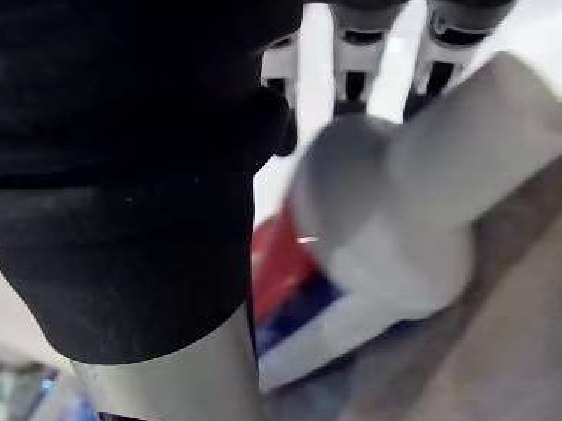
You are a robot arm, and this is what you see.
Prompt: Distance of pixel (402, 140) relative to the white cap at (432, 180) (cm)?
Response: 1.2 centimetres

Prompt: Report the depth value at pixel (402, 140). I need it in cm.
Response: 10.4 centimetres

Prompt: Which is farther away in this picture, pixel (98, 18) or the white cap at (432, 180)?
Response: the white cap at (432, 180)

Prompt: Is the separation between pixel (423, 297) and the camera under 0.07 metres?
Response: no

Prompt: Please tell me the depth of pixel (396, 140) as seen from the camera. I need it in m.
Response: 0.105 metres

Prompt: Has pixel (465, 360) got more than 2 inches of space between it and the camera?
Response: yes

